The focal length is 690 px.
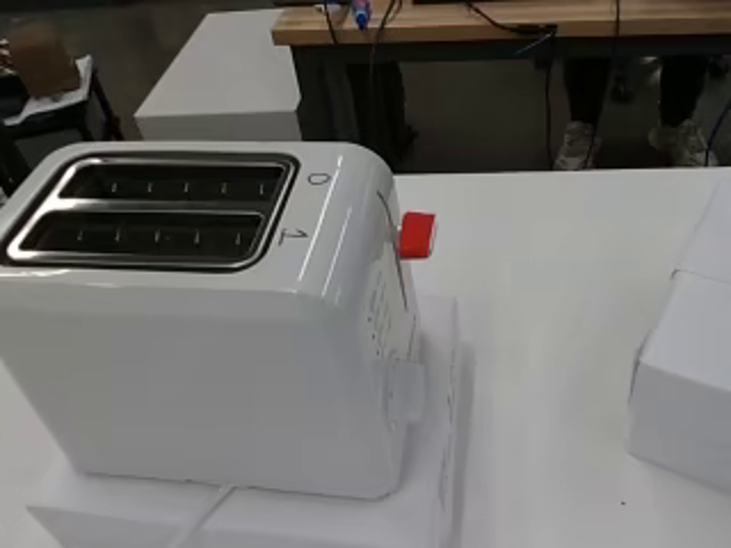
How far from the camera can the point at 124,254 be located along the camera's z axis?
375mm

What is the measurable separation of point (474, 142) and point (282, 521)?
5.339ft

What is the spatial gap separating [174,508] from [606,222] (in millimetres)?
483

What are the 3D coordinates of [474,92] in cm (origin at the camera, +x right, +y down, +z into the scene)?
(32.2, -55.8, 213.2)

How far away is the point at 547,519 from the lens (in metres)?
0.49

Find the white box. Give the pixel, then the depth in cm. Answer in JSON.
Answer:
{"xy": [686, 377], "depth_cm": 43.3}

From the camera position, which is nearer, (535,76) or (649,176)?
(649,176)

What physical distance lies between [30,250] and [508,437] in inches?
14.11

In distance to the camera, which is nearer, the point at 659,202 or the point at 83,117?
the point at 659,202

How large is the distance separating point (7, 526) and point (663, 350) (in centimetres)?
48.9

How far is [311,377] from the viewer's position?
0.37m

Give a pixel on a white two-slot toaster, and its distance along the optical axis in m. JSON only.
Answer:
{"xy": [206, 318], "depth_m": 0.354}

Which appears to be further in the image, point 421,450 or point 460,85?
point 460,85

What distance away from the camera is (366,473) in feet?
1.38

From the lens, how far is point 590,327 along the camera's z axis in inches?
23.79

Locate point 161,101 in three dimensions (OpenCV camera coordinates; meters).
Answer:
(-0.492, -0.410, 1.654)

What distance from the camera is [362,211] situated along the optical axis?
388mm

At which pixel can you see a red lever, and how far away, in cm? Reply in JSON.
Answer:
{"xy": [419, 236], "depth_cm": 41.9}

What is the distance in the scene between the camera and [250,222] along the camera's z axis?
394 millimetres

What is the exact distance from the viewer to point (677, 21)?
3.372ft
